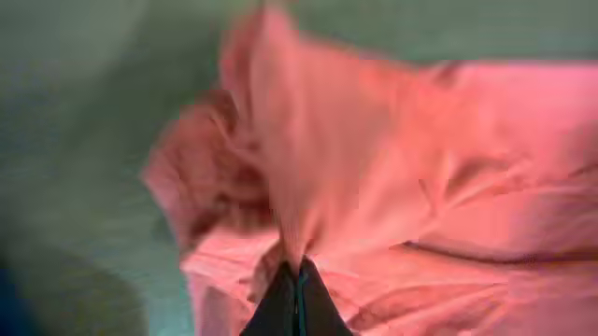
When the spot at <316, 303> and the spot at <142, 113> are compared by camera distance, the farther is the spot at <142, 113>.
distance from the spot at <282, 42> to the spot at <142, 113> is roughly 10.1 centimetres
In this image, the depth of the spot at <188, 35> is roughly 19.7 centimetres.
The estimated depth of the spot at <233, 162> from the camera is 19.4 centimetres.
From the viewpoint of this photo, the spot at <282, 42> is 17.8 centimetres away.
